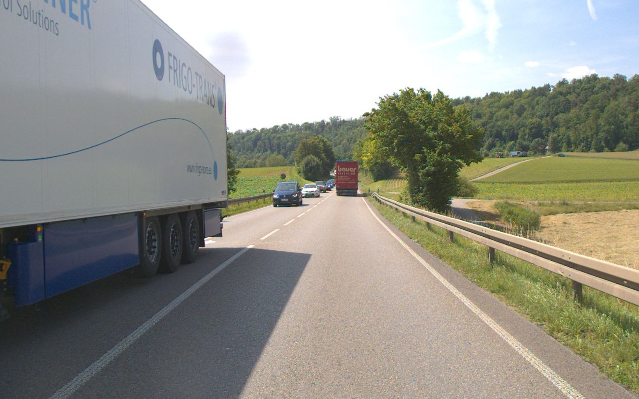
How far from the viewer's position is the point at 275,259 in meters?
12.7

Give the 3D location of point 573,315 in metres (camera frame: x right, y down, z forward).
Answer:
(2.81, 1.23, 6.84)

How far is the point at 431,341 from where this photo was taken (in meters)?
6.23

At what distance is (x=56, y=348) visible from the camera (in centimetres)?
595

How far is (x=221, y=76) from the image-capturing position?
584 inches

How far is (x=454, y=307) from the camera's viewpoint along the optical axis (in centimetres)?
779

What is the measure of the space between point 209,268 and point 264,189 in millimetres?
40361

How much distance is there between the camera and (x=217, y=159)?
46.4 feet

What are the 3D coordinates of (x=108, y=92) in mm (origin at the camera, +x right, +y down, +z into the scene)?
(-2579, -1260, 7734)

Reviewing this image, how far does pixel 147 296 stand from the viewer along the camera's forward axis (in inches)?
341

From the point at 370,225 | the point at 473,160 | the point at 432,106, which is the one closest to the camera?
the point at 370,225

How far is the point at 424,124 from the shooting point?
159 feet

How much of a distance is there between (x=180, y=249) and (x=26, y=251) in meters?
4.82

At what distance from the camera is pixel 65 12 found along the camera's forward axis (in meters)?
6.59

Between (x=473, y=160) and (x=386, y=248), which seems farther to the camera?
(x=473, y=160)

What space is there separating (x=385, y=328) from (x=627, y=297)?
2408mm

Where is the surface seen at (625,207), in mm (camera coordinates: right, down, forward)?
(36123, 972, 72462)

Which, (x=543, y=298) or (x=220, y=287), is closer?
(x=543, y=298)

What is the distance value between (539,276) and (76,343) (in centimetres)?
644

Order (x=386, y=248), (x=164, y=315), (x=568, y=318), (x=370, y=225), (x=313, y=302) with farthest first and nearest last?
(x=370, y=225), (x=386, y=248), (x=313, y=302), (x=164, y=315), (x=568, y=318)

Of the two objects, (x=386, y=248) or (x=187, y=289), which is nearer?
(x=187, y=289)

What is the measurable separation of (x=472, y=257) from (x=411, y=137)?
110ft

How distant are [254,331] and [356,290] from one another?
2.67 m
